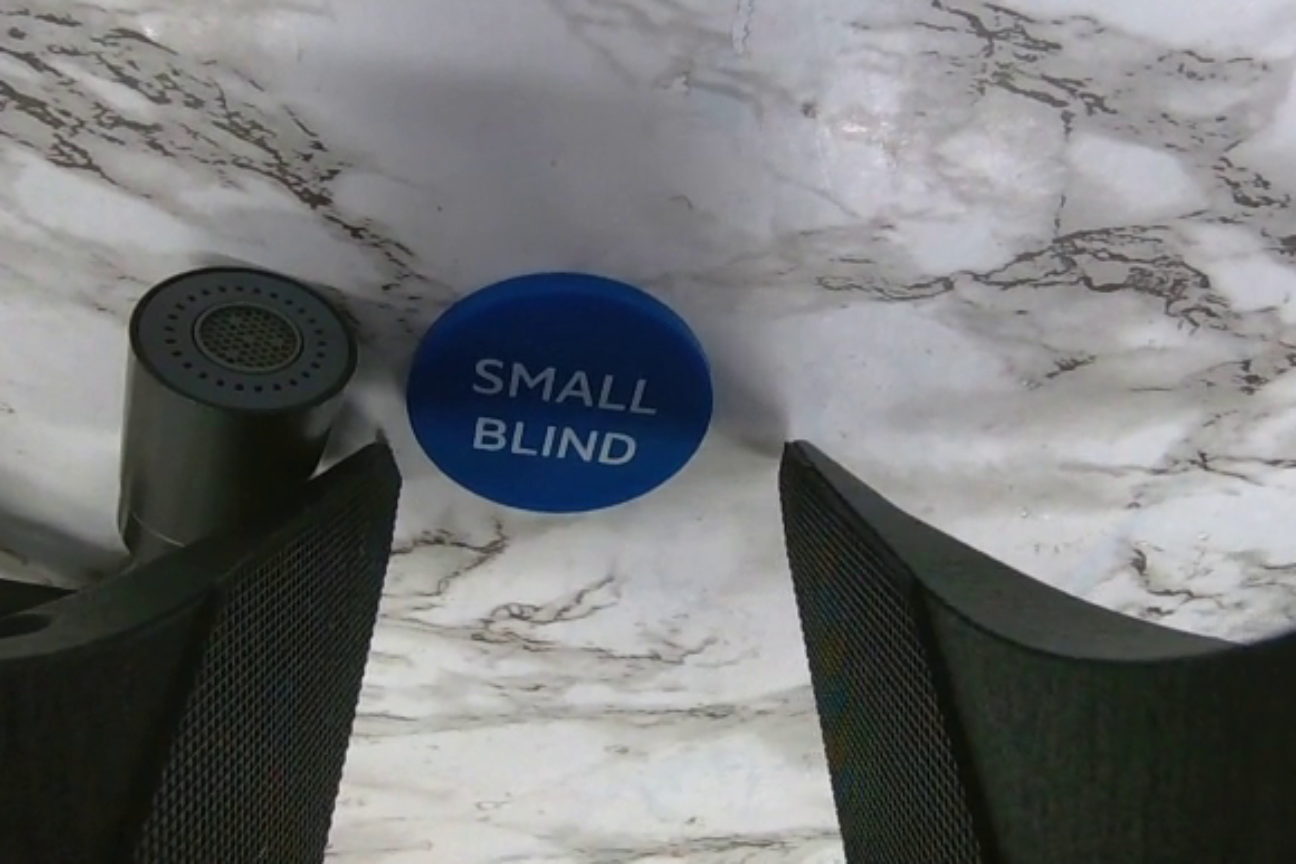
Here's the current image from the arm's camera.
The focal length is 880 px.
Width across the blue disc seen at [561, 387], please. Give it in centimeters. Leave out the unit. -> 4.8
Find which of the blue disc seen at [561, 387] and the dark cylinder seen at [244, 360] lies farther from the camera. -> blue disc
